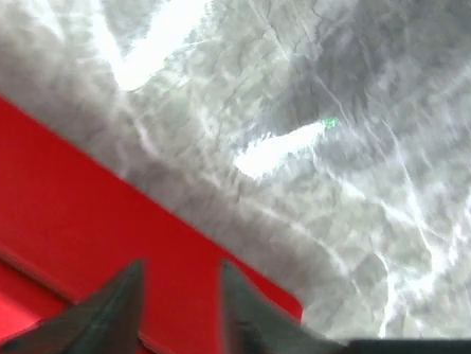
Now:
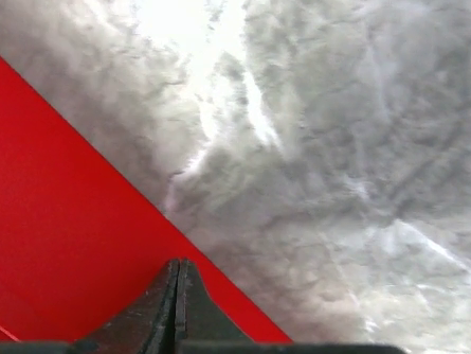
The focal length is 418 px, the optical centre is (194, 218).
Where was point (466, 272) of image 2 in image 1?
[289, 224]
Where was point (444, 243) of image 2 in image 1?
[270, 207]
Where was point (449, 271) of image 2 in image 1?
[281, 226]
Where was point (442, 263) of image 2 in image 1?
[275, 220]
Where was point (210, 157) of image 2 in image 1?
[128, 174]
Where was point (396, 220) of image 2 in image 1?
[240, 197]
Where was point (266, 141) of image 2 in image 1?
[156, 159]
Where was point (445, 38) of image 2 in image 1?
[221, 92]
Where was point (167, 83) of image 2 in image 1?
[94, 131]
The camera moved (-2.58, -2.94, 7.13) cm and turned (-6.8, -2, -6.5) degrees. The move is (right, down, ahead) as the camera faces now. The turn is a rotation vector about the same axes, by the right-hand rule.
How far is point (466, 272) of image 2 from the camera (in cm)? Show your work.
Match in image 1: (289, 224)
Lens distortion: small
Corrected for the turn = (289, 224) rotated by (6.8, 2, 6.5) degrees = (306, 186)
Shift in x = 306 - 466 = -160 px
Pixels from centre = 306 - 194 = 112 px
Depth = (focal length × move right - pixels from centre × move ahead) / shift = (418 × (-2.58) - 112 × 7.13) / (-160) = (-1078.44 - 798.56) / (-160) = -1877 / (-160) = 11.7 cm
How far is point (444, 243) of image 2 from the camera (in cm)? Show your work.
Match in image 1: (270, 207)
Lens distortion: small
Corrected for the turn = (270, 207) rotated by (6.8, 2, 6.5) degrees = (290, 167)
Shift in x = 290 - 444 = -154 px
Pixels from centre = 290 - 194 = 96 px
Depth = (focal length × move right - pixels from centre × move ahead) / shift = (418 × (-2.58) - 96 × 7.13) / (-154) = (-1078.44 - 684.48) / (-154) = -1762.92 / (-154) = 11.4 cm
